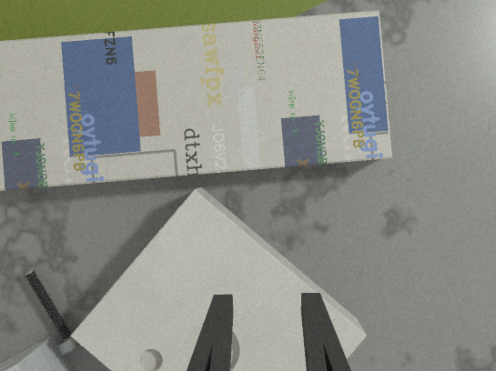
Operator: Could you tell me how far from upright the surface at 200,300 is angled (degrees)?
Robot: 90
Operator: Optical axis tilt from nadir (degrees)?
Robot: 3
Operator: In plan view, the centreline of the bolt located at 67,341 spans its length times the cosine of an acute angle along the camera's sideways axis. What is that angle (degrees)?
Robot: 59
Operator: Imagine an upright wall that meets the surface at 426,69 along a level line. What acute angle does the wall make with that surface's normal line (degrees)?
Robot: 0
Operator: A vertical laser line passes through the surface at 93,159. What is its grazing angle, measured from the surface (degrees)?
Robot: 90
